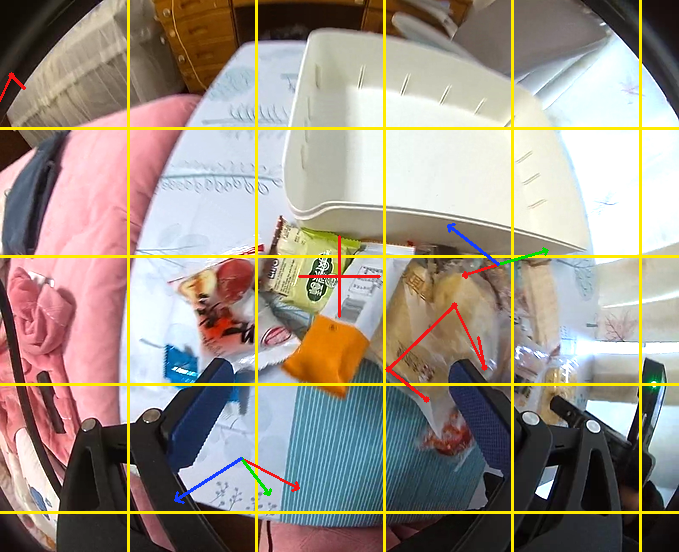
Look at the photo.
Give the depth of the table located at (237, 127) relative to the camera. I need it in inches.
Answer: Around 10.3 in
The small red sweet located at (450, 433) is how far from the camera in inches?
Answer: Around 8.2 in
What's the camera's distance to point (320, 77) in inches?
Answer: Around 10.0 in
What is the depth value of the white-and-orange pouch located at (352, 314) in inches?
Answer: Around 6.9 in
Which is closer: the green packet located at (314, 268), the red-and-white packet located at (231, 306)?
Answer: The red-and-white packet
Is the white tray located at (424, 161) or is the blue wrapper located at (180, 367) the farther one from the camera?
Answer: The white tray
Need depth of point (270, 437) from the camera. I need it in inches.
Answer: Around 8.5 in
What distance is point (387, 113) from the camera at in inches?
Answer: Around 11.0 in
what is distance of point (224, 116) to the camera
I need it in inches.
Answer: Around 10.3 in
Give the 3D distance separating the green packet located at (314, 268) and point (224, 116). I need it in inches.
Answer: Around 9.7 in
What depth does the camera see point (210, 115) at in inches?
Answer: Around 10.3 in
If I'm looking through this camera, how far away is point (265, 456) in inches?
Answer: Around 8.4 in
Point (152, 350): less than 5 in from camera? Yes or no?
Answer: No
